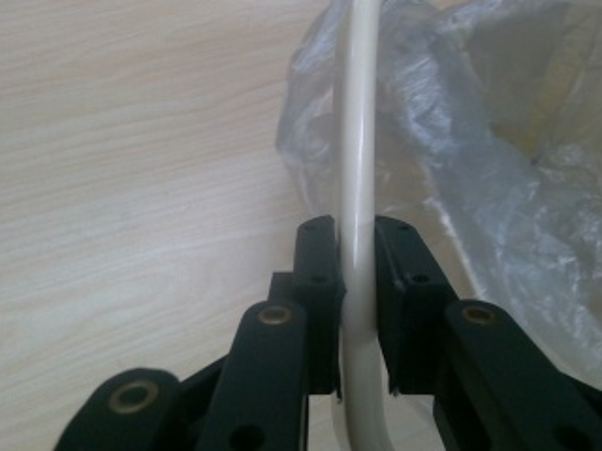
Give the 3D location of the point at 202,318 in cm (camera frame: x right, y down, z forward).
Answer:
(-6.2, 5.9, 26.0)

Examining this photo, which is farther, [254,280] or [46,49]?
[46,49]

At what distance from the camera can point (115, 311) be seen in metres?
0.256

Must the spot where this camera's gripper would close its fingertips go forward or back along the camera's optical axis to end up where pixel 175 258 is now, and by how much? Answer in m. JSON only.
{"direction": "forward", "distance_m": 0.154}

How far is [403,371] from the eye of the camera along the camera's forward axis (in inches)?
3.05

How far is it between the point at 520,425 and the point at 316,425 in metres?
0.227

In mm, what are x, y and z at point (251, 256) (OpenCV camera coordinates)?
(-33, 21, 272)

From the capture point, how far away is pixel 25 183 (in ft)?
0.884

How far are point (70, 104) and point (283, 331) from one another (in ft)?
0.933

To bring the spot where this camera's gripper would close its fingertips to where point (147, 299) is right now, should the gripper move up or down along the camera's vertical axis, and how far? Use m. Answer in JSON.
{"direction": "down", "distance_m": 0.039}

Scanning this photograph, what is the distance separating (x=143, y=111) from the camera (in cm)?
28.8

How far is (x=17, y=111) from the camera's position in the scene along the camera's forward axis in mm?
279

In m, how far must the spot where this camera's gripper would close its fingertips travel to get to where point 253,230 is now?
0.169

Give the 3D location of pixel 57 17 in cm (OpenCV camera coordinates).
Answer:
(-17.5, -15.0, 29.8)

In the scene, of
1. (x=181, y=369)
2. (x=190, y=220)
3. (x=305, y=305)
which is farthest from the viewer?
(x=190, y=220)

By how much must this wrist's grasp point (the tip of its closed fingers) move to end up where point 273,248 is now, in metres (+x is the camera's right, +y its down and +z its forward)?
(-0.031, 0.008, 0.161)

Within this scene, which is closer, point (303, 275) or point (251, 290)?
point (303, 275)

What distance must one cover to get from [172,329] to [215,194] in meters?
0.092

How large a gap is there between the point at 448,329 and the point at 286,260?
20.7 centimetres

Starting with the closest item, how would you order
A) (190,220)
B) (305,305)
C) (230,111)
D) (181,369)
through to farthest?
(305,305) < (181,369) < (190,220) < (230,111)

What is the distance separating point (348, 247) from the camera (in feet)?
0.302

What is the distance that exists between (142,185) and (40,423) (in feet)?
0.502

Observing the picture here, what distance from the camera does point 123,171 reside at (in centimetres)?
27.7

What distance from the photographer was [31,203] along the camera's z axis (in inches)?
10.50

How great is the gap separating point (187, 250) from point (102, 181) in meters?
0.074

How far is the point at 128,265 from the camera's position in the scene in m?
0.263
